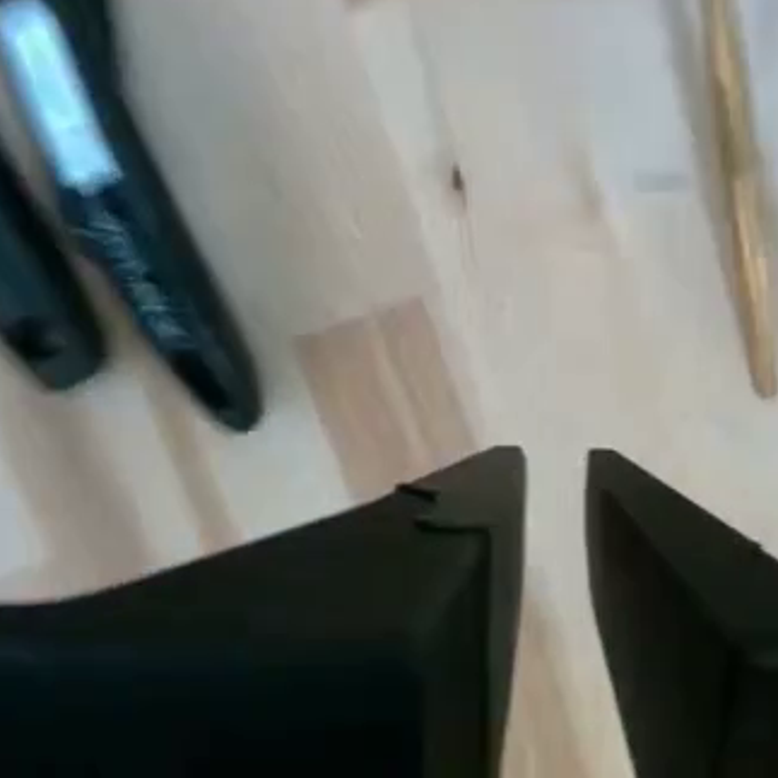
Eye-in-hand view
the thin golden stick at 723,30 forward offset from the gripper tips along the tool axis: 11 cm
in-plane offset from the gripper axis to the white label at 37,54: left: 10 cm / up: 6 cm
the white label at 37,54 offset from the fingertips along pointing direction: 8 cm
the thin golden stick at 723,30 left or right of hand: right
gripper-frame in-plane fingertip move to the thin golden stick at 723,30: right: 5 cm / up: 6 cm
